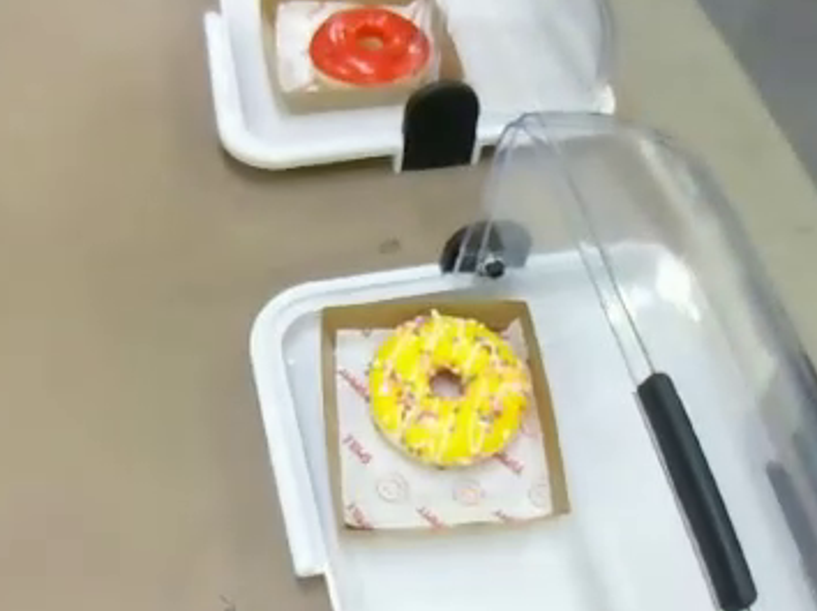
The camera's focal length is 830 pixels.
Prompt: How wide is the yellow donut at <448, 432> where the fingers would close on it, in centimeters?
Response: 9.0 cm

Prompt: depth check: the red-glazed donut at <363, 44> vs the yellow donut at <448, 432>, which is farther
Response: The red-glazed donut

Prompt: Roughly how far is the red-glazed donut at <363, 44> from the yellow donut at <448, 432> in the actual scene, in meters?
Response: 0.332 m

